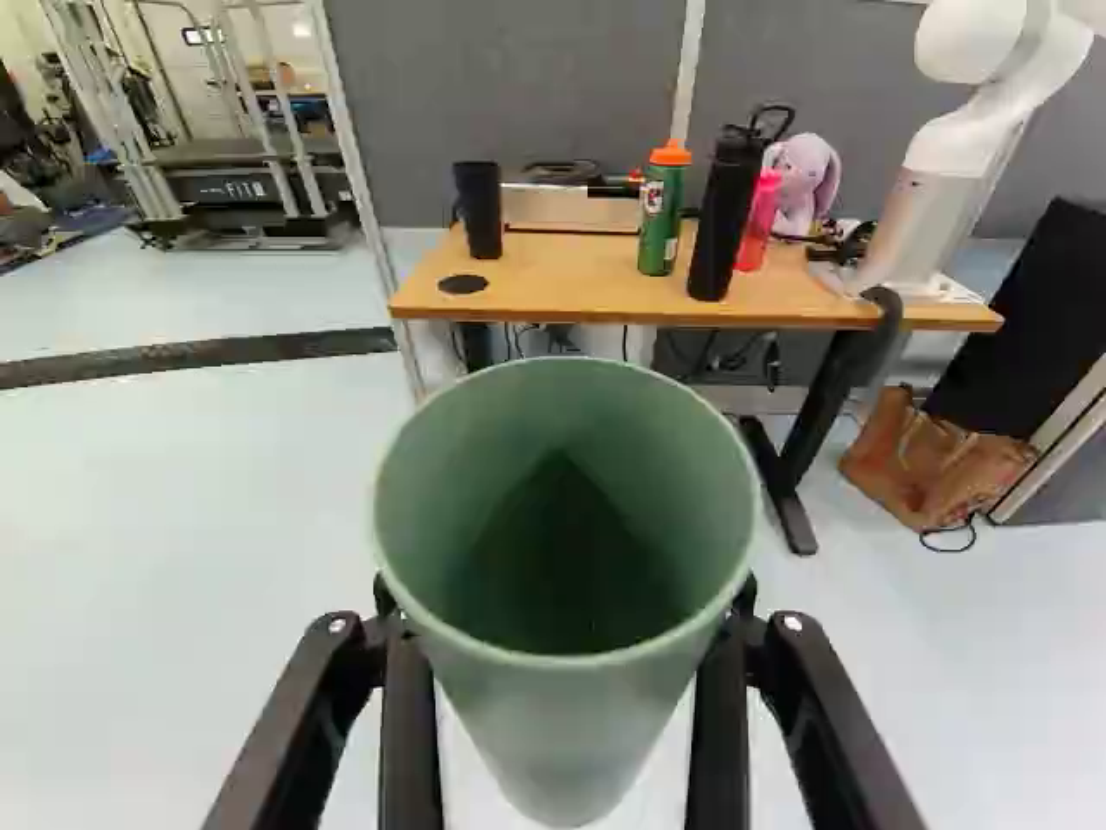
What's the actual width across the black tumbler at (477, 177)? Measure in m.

0.081 m.

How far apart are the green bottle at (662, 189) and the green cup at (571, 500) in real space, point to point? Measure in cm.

73.3 cm.

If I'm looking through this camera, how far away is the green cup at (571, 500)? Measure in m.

0.144 m.

